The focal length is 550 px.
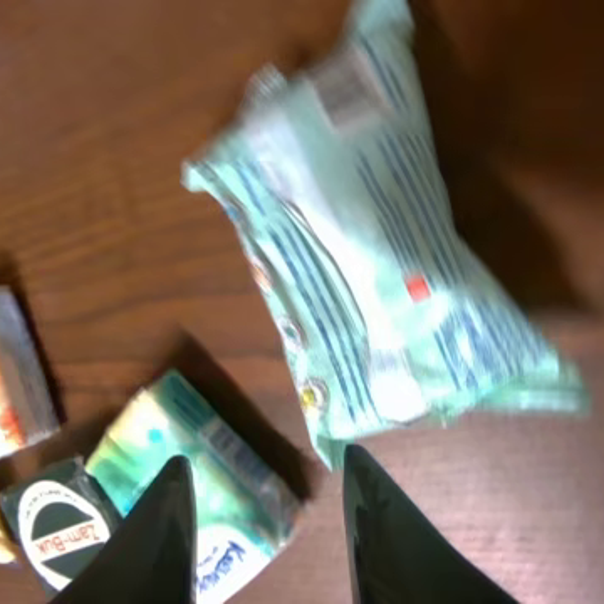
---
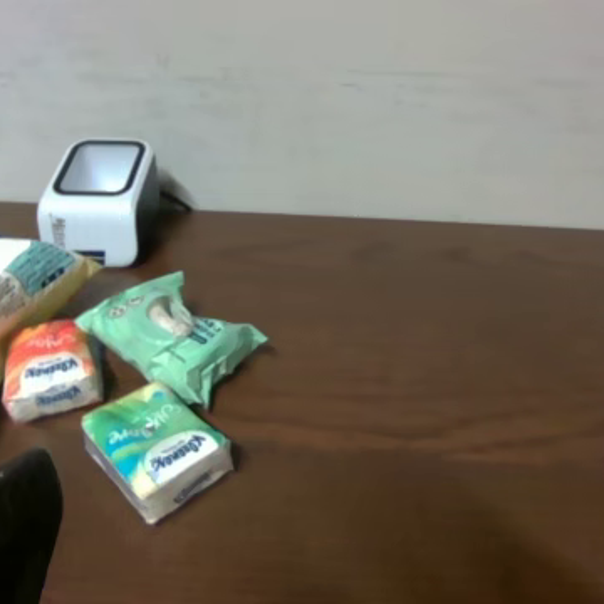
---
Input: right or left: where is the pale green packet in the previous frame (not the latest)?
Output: right
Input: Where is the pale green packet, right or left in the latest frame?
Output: left
